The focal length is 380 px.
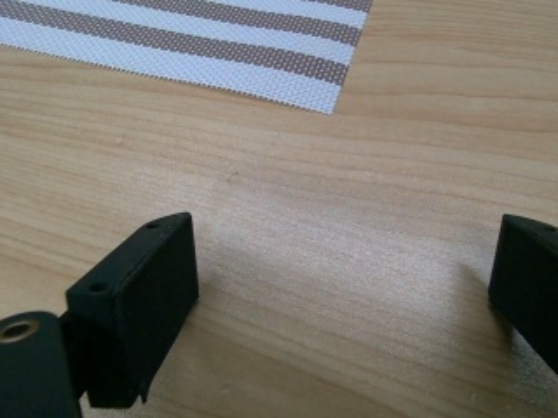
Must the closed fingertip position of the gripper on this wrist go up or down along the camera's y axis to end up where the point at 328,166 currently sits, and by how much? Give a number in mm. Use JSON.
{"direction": "up", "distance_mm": 23}

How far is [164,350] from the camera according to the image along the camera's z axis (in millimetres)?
76

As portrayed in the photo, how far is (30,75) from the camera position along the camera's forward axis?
152 mm

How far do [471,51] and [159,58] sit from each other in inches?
4.87

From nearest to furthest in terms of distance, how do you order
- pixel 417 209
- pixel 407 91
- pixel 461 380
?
pixel 461 380 → pixel 417 209 → pixel 407 91

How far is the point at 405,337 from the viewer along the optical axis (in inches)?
3.83

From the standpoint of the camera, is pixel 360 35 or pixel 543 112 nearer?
pixel 543 112

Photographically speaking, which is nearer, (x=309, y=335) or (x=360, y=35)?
(x=309, y=335)

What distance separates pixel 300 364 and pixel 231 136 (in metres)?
0.077

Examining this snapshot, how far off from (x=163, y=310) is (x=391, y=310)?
0.059 m

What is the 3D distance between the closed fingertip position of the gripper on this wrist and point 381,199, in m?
0.019

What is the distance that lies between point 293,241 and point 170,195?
0.139 ft

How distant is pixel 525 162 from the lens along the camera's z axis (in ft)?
0.392

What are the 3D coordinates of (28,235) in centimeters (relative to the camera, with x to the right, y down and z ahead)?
(-7.5, 0.8, 11.9)

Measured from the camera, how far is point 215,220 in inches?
4.62

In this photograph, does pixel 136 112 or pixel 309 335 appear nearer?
pixel 309 335

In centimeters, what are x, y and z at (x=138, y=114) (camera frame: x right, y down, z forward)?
(-5.0, -3.4, 13.9)

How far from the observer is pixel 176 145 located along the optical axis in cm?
13.1

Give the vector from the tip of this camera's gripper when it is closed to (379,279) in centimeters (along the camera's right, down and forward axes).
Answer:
(1.0, 1.1, -0.6)

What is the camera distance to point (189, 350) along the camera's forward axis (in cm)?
10.0

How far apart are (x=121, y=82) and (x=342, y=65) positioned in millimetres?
84

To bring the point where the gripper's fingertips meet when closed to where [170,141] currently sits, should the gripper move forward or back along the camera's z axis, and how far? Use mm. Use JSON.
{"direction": "forward", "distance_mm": 21}

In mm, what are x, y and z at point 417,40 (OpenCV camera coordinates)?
(56, -68, 149)

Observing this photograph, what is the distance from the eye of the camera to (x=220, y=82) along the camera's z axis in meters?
0.143

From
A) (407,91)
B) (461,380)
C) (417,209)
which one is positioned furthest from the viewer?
(407,91)

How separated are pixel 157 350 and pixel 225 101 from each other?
0.093m

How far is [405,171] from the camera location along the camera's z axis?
12.1cm
